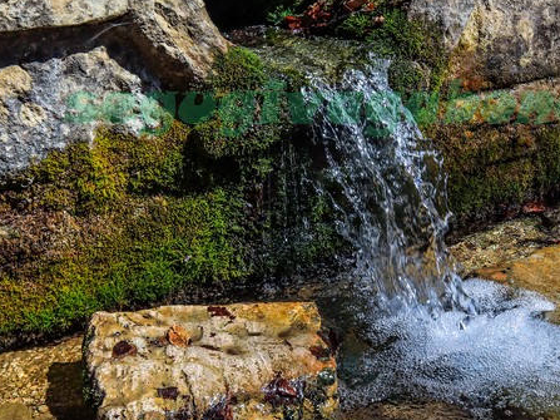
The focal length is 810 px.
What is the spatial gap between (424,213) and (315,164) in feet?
1.77

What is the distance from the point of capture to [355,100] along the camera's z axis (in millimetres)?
3119

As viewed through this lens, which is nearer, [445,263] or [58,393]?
[58,393]

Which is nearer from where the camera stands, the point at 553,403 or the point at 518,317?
the point at 553,403

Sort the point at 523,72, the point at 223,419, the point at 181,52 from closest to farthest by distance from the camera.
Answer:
the point at 223,419 → the point at 181,52 → the point at 523,72

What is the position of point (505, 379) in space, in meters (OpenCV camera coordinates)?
(0.75, 0.56, 2.66)

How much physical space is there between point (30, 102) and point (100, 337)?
2.71ft

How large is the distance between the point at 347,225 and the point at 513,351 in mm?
886

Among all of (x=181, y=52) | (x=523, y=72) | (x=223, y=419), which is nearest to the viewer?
(x=223, y=419)

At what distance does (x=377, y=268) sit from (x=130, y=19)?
139cm

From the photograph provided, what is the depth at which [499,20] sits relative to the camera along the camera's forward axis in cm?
356

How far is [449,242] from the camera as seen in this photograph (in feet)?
11.8

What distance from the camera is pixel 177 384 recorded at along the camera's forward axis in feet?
8.17

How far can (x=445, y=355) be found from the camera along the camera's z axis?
9.32ft

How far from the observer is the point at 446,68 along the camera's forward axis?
11.4 feet

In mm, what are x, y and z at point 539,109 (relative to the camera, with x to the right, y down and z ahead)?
(1257, -485, 3793)

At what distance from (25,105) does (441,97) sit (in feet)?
5.60

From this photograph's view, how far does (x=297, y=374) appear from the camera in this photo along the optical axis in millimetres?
2518

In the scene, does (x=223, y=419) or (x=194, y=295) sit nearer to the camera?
(x=223, y=419)

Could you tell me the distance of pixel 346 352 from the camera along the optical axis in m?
2.89

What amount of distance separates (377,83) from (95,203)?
3.82ft

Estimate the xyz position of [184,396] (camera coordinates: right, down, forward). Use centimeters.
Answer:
(-27, 54, 245)

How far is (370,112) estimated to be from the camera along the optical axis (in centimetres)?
316
